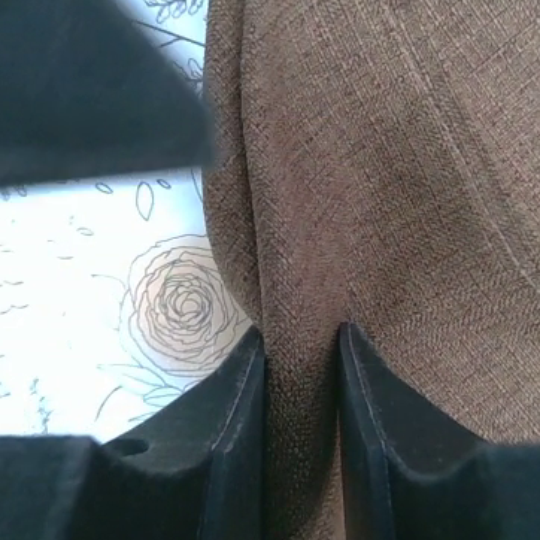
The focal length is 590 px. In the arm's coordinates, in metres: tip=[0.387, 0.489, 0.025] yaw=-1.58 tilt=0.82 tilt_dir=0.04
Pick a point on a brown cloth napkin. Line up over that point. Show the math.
Brown cloth napkin: at (504, 111)
Where the gripper would land: (305, 338)
Error right in the picture: about 0.047 m
Error up in the picture: about 0.055 m
Picture right, in the arm's axes = (cos(yaw), sin(yaw)) = (cos(-1.58), sin(-1.58)) = (-0.009, -1.000)
Picture up, in the arm's axes = (-sin(yaw), cos(yaw)) = (1.000, -0.009)
Move = error right * picture right + error up * picture up = 0.047 * (-0.009, -1.000) + 0.055 * (1.000, -0.009) = (0.055, -0.047) m
New position = tip + move = (0.387, 0.489) + (0.055, -0.047) = (0.442, 0.442) m
Length of the move = sqrt(0.055^2 + (-0.047)^2) = 0.072 m
Lined up to begin with (within 0.02 m)? 0.072 >= 0.02, so no
